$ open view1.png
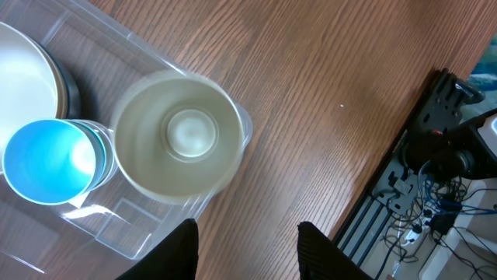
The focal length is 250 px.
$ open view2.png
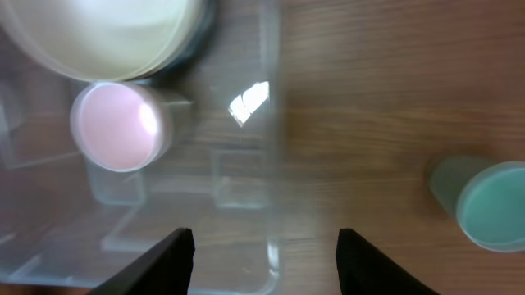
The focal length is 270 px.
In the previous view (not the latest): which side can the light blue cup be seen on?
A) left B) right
A
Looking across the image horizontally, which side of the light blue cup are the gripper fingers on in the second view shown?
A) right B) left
B
